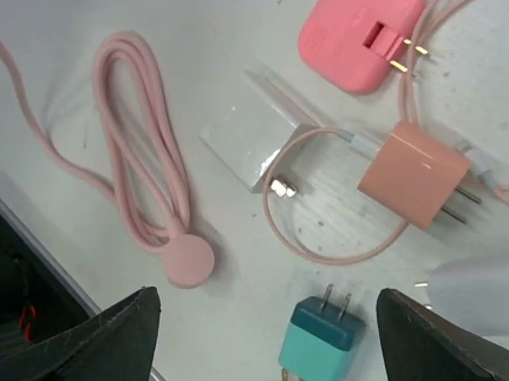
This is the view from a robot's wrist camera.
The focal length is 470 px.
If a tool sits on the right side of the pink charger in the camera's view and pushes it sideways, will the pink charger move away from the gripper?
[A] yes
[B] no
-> B
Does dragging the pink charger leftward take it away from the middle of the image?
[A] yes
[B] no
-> B
